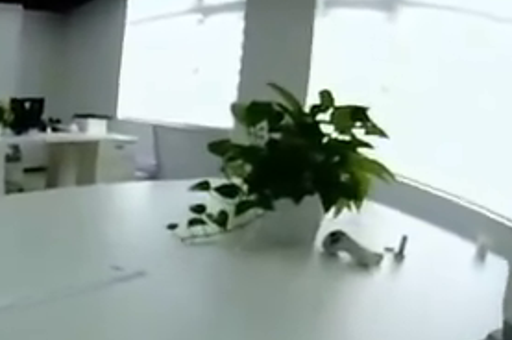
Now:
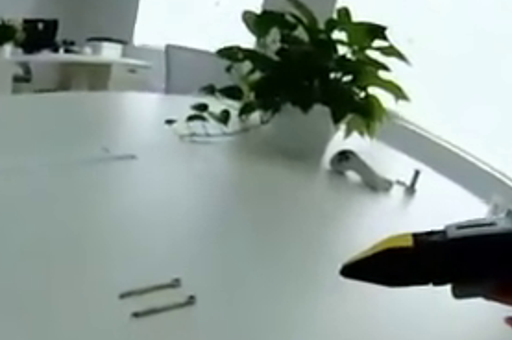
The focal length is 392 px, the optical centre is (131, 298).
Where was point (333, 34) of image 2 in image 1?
[317, 116]
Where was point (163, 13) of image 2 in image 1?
[144, 84]
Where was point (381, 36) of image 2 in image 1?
[364, 117]
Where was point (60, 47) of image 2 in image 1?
[47, 125]
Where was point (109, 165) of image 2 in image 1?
[122, 286]
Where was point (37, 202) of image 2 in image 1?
[65, 338]
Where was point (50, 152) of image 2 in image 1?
[64, 273]
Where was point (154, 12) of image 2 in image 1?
[135, 83]
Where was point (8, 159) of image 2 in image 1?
[26, 285]
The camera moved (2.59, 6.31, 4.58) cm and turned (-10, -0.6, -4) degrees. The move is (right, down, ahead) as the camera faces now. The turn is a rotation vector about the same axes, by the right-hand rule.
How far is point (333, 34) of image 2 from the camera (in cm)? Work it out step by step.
Same point in image 1: (317, 116)
Lens distortion: too large to triangulate
Depth by eye ≈ 60.9 cm
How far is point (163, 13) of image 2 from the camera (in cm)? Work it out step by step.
Same point in image 1: (144, 84)
Lens distortion: too large to triangulate
Depth by eye ≈ 313.9 cm
